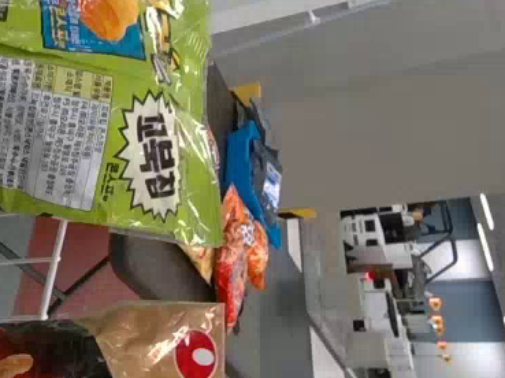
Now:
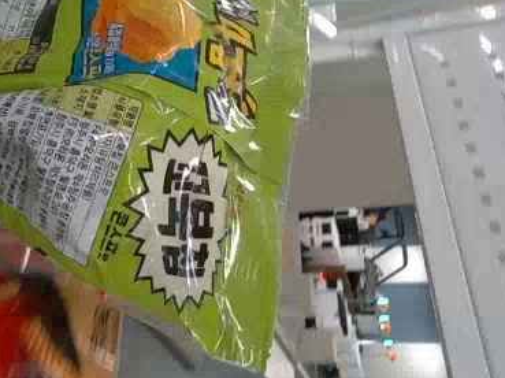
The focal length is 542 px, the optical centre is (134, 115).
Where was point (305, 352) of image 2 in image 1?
[355, 356]
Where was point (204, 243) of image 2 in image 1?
moved
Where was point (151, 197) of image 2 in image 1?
moved
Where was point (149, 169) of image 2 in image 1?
moved
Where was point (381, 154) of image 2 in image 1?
[442, 141]
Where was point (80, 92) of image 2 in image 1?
moved
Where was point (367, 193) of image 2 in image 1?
[427, 185]
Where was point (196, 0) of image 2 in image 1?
moved
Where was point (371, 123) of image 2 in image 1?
[431, 108]
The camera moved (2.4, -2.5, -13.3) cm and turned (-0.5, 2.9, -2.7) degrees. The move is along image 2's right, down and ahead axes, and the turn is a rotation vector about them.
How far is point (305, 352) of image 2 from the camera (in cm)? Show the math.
Same point in image 1: (355, 356)
Lens distortion: small
Without the rotation = (355, 356) rotated by (0.5, -2.9, 2.7) degrees = (312, 355)
Parallax in x = 312 − 305 = 7 px, too small to triangulate
Estimated depth ≈ 628.5 cm
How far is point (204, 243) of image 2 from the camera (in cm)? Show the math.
Same point in image 1: it moved, so can't triangulate
Estimated depth ≈ 16.5 cm
